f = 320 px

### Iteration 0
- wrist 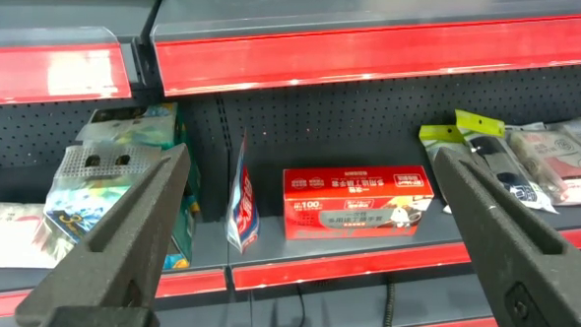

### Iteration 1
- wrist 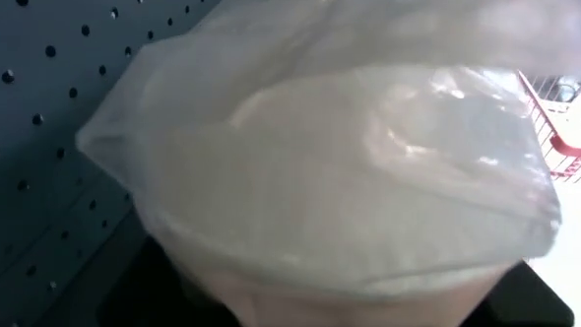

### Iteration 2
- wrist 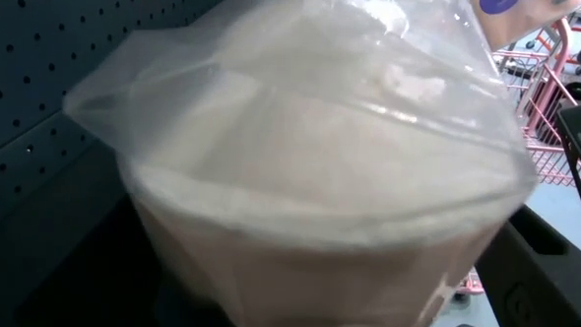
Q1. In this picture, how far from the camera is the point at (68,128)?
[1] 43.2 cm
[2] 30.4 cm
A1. 2

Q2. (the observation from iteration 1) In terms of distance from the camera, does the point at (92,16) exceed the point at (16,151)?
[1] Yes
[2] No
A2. 1

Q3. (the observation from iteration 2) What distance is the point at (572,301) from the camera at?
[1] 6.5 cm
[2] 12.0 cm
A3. 1

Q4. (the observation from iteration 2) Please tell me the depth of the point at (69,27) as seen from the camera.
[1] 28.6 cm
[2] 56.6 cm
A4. 1

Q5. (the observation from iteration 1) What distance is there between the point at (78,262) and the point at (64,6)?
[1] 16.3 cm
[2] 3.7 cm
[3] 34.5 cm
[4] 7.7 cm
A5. 1

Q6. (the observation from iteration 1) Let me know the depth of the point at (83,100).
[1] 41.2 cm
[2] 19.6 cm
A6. 2

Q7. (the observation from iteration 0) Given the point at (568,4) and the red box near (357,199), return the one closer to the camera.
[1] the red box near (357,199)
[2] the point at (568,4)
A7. 2

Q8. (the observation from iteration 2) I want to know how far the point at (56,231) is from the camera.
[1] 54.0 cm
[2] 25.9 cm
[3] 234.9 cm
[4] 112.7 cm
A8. 2

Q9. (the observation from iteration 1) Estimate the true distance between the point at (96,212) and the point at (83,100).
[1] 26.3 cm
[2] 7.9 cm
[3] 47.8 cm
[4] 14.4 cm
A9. 2

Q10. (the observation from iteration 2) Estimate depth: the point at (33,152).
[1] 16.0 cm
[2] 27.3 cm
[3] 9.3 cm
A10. 2

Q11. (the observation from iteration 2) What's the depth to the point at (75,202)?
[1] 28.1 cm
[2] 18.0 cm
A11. 1

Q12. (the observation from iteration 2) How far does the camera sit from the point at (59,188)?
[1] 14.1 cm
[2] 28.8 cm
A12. 2

